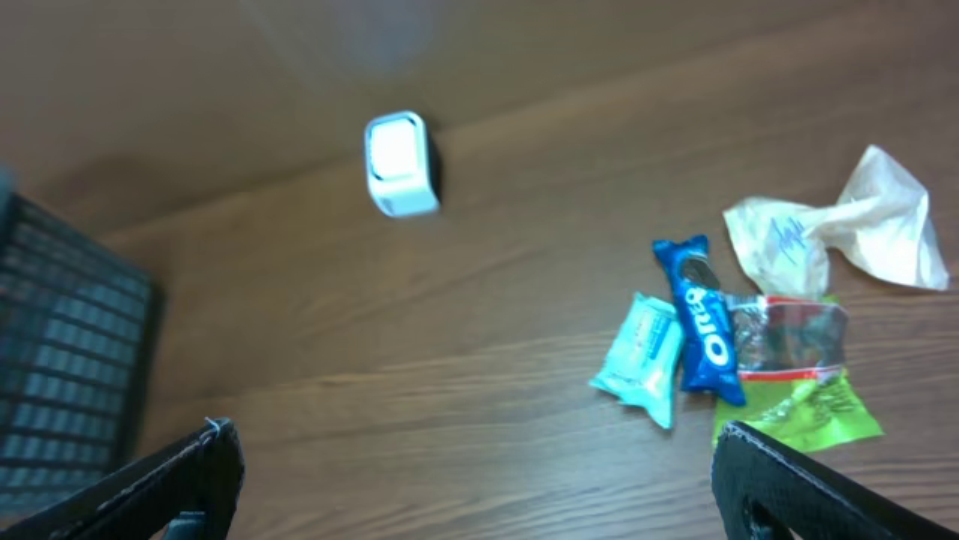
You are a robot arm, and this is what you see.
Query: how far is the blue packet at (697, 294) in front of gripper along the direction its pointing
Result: 35.8 cm
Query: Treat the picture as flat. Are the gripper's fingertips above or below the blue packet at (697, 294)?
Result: below
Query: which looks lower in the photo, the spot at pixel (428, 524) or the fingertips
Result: the spot at pixel (428, 524)
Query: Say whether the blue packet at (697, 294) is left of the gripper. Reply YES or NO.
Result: NO
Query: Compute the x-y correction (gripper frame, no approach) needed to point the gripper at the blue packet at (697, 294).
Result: 21.9 cm to the right, 15.3 cm down
